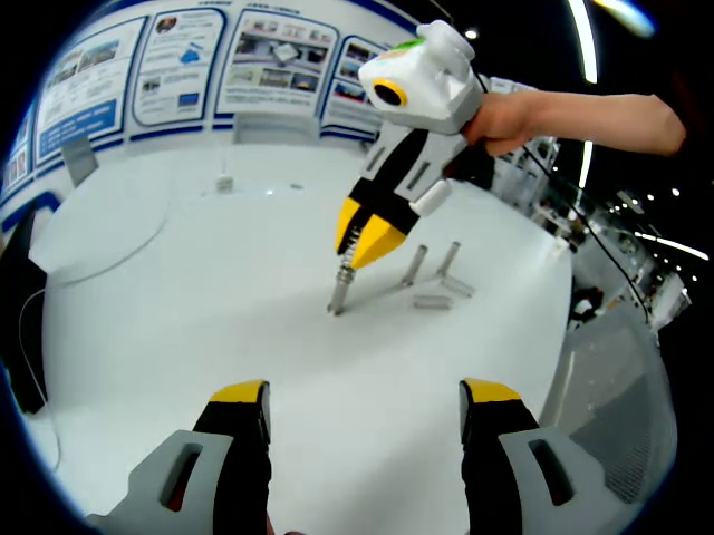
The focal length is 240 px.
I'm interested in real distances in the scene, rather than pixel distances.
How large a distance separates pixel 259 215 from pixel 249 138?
74.1cm

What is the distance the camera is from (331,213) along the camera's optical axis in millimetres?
427

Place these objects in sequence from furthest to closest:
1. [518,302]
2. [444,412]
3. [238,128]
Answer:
[238,128]
[518,302]
[444,412]

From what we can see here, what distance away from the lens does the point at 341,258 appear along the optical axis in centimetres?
31.9

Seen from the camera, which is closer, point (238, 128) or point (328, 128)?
point (238, 128)

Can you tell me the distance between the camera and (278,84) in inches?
57.09

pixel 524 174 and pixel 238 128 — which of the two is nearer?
pixel 238 128

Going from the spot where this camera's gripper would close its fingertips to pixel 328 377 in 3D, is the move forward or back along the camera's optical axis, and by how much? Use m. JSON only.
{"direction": "forward", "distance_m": 0.064}

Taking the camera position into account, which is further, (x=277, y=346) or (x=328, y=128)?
(x=328, y=128)

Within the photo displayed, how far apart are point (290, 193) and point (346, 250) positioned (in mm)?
325

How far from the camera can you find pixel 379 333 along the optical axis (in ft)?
0.761

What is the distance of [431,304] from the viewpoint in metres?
0.279

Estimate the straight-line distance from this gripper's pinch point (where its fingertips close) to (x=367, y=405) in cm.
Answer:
7.0

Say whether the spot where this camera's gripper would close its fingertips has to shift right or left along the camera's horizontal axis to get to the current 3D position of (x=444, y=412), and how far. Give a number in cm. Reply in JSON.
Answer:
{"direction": "right", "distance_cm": 7.0}

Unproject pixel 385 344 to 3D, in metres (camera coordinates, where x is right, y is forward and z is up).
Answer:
(0.024, 0.222, -0.070)

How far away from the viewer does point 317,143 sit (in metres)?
1.033

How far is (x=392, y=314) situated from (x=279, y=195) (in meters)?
0.335

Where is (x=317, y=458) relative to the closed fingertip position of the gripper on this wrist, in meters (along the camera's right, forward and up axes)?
(-0.033, 0.008, -0.069)

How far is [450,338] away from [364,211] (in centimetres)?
17.1

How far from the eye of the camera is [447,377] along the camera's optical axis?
206 mm

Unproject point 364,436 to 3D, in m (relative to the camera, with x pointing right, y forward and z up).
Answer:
(0.002, 0.145, -0.121)

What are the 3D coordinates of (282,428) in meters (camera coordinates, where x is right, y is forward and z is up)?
(-0.055, 0.135, -0.110)

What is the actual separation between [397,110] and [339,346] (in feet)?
0.661

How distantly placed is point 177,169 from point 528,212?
381.0 centimetres

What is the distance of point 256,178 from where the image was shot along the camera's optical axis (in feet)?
1.595

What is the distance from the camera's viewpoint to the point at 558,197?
3.788 m

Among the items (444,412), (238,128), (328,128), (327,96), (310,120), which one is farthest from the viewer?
(328,128)
